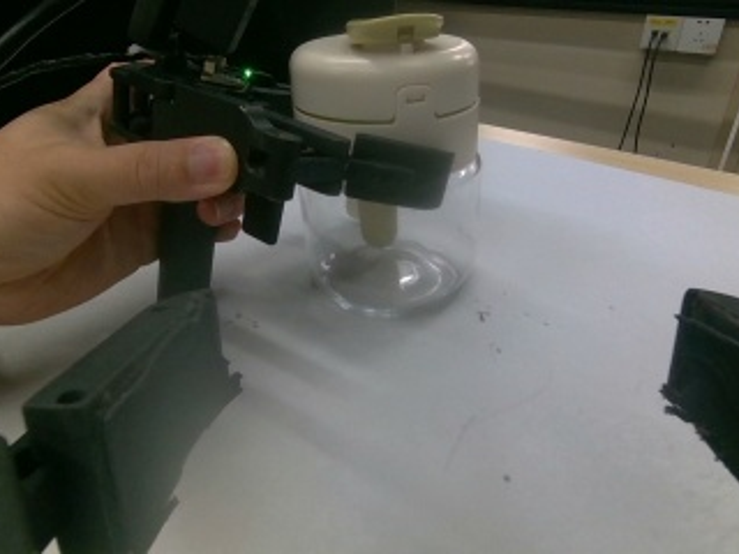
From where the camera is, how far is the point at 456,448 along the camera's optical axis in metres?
0.175

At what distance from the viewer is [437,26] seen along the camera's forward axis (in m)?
0.181

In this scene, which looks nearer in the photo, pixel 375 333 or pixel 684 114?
pixel 375 333

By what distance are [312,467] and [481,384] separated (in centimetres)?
7.3

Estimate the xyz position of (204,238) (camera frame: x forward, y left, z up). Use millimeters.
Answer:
(211, 68, 16)

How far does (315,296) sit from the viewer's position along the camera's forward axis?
25.7 centimetres

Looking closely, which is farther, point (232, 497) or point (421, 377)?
point (421, 377)

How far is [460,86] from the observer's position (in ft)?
0.614

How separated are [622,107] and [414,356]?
4.525ft

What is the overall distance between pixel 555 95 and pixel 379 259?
1.385 meters

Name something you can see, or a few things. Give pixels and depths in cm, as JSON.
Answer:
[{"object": "jar", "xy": [389, 231], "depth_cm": 21.3}]

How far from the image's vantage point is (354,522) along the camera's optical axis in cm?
15.6

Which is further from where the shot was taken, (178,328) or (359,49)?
(359,49)

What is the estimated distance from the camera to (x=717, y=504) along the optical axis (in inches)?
5.94

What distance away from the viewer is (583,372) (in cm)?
20.2

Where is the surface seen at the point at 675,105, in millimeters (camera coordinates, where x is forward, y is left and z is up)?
(1246, -792, 446)

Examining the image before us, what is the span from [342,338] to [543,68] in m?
1.404

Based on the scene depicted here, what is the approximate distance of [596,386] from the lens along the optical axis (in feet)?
0.640
